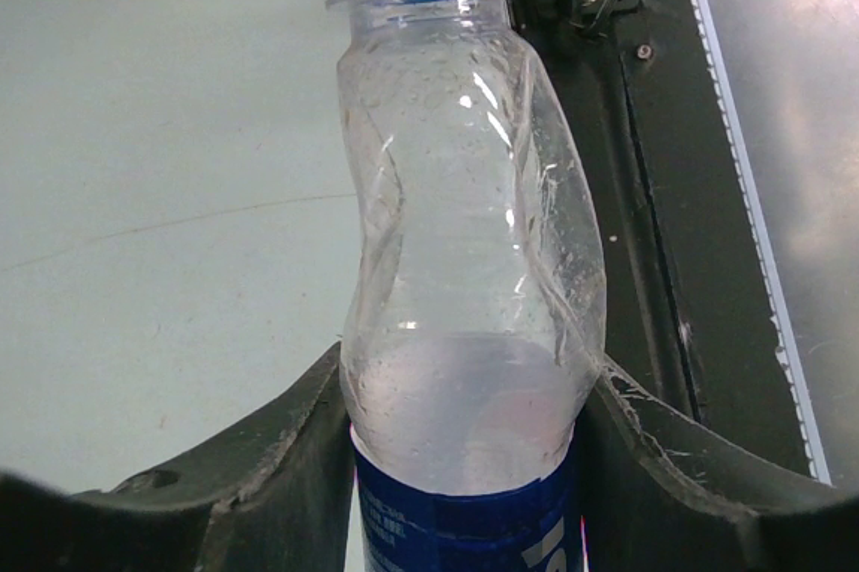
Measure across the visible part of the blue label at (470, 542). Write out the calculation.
Physical span ≈ 3.8 cm
Edges: (365, 542), (581, 542)
Apparent span = 581 - 365 = 216 px
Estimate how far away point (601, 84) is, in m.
0.420
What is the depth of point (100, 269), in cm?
39.0
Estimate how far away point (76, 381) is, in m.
0.375
